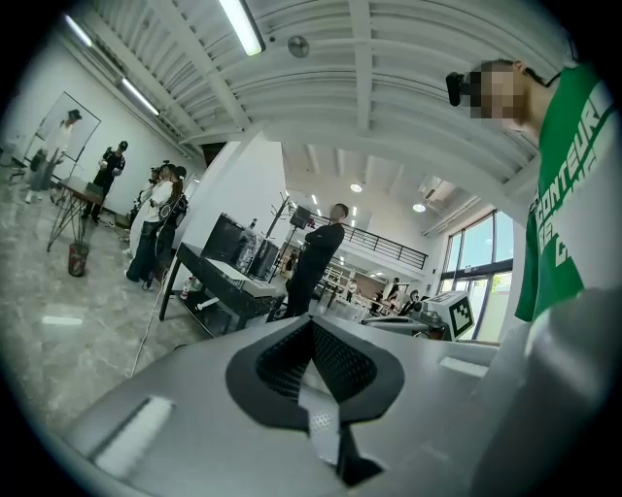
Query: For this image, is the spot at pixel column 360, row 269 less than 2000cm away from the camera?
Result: yes
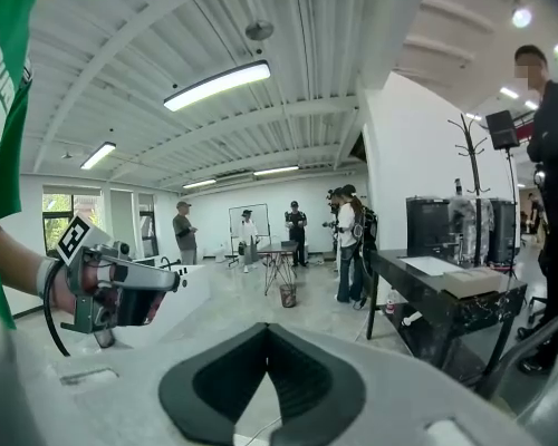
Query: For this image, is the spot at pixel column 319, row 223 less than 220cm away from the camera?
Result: no
